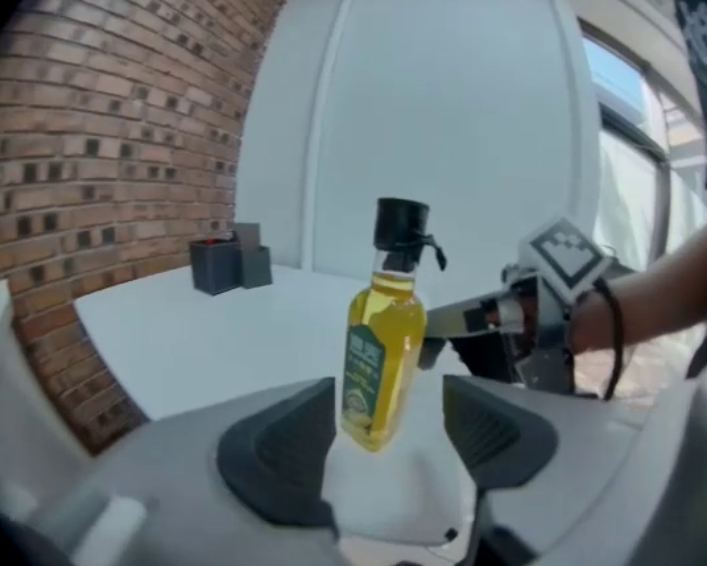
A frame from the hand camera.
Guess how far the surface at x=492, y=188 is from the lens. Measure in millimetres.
467 mm
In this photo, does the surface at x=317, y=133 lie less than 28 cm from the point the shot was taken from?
no
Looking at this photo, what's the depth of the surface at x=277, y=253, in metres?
0.74 m
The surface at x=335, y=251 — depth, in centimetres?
68 cm
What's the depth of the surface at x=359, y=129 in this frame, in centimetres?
55 cm
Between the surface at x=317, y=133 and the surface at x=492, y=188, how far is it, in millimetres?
587 mm
